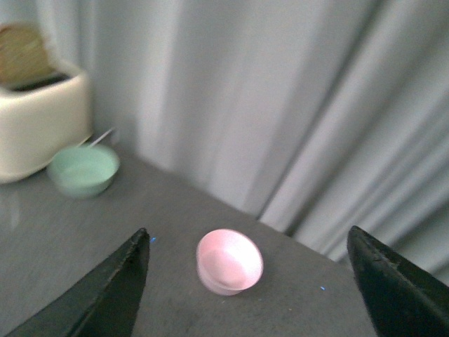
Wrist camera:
In the gripper frame, the vertical correction needed to align with the pink bowl @ x=229, y=261 is three hundred thirty-nine millimetres down.
The along-axis distance from the fingertips to the pink bowl @ x=229, y=261 works out to two hundred ninety-four millimetres.
